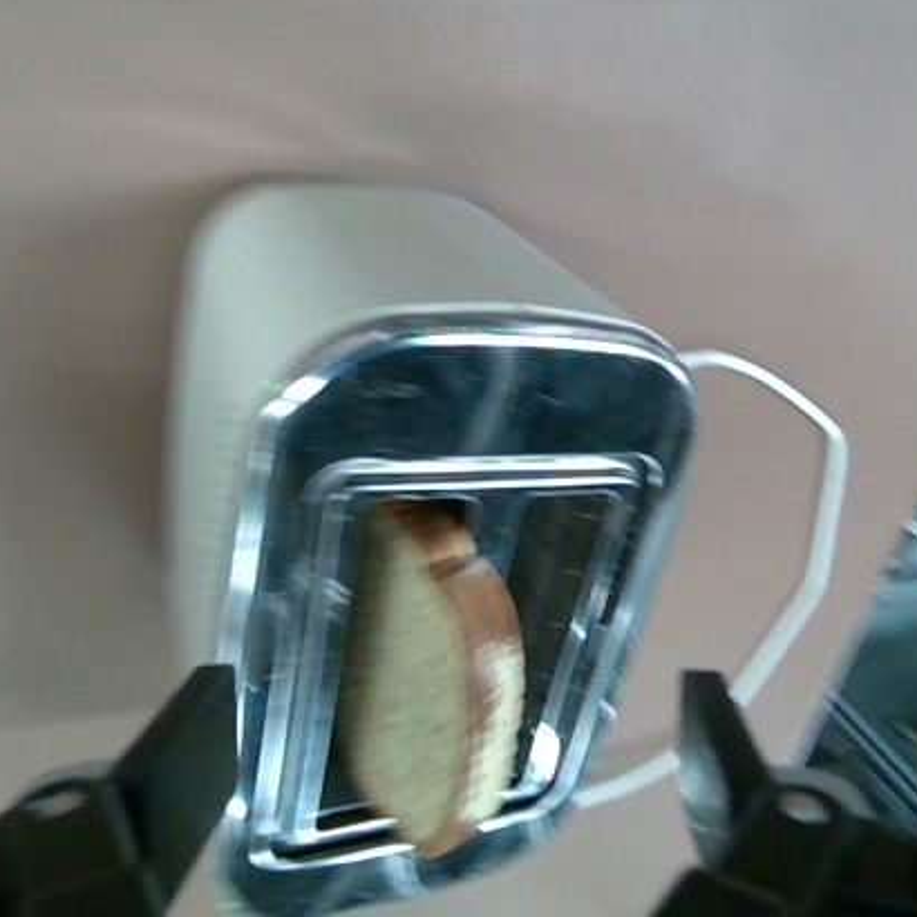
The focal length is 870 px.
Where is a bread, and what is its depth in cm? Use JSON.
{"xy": [437, 676], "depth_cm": 24.9}
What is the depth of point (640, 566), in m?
0.310
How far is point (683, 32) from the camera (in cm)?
42.3
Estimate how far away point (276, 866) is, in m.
0.302
